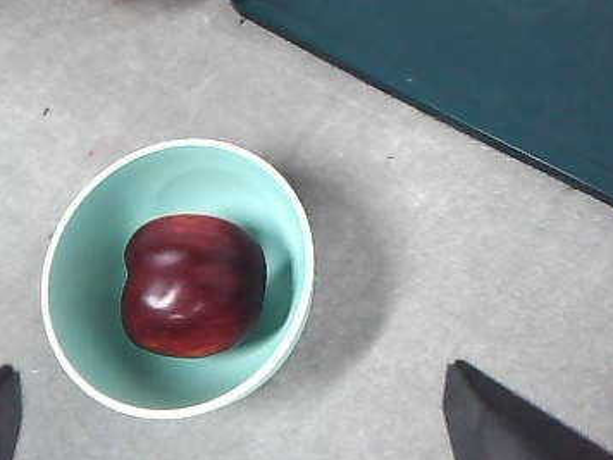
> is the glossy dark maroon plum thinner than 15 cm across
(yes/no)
yes
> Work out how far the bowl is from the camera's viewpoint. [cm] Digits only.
36.4
